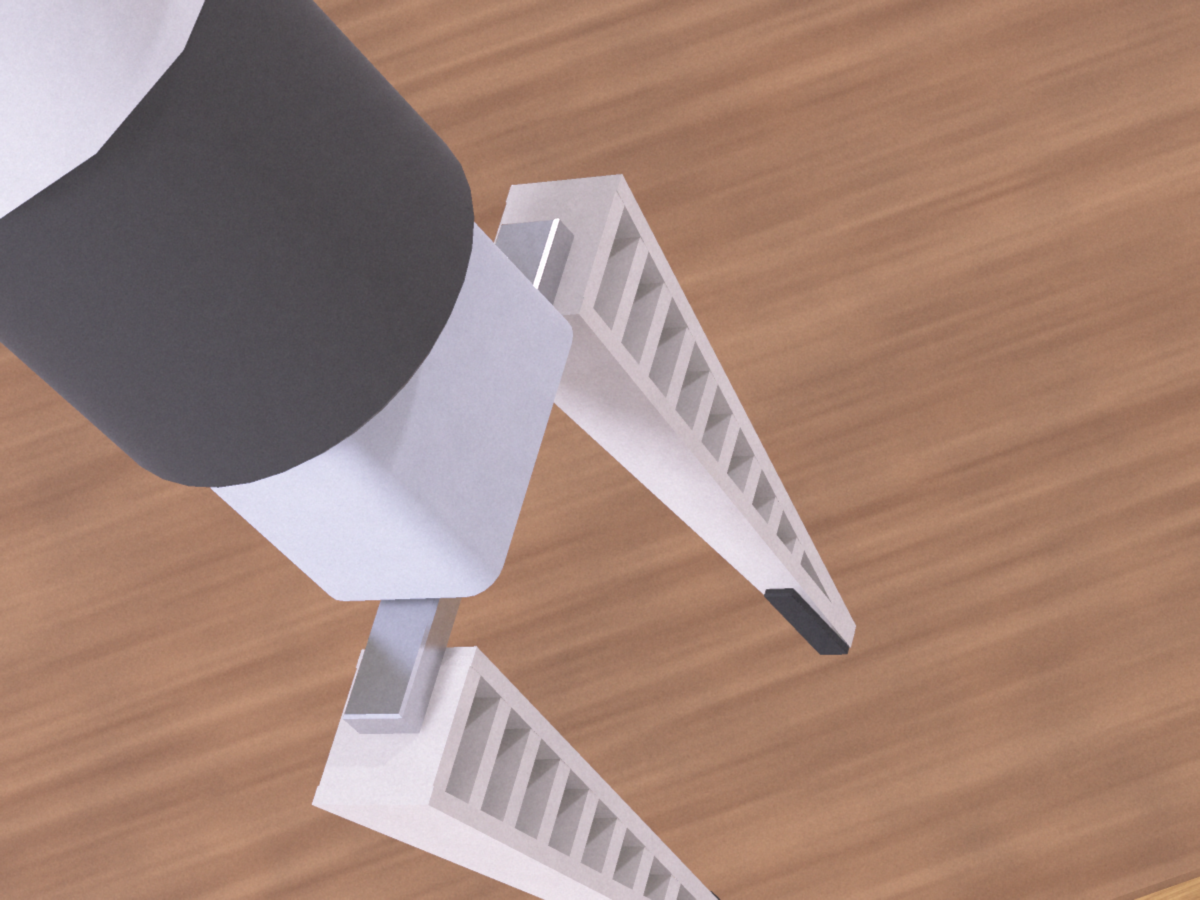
Operator: Depth reading at pixel <13, 693> (millimetres)? Roughly is fine. Number only.
Robot: 1023
Operator: Need the closer of pixel <453, 353> and pixel <497, 661> to the camera.
Robot: pixel <453, 353>
Operator: Which is more close to camera, pixel <495, 349> or pixel <1067, 571>?
Robot: pixel <495, 349>
Operator: Please verify whether the lens is less than 2000 mm from pixel <439, 4>. (Y/N)
Robot: Y
Operator: Please report the distance between the lens and pixel <1169, 727>. [millimetres] Roughly is fine. Number only.
Robot: 1021
Operator: What's the length of the vector from pixel <1169, 727> to pixel <1067, 571> (millimetres)? Roughly is fine. Number only.
Robot: 46
Operator: What's the 3D distance pixel <495, 349> to pixel <497, 661> (millimetres)? Roughly is fine. Number only.
Robot: 398
Operator: Report the point-to-point distance between pixel <453, 353> and pixel <439, 4>. [millimetres] Roughly is fine. Number only.
Robot: 434
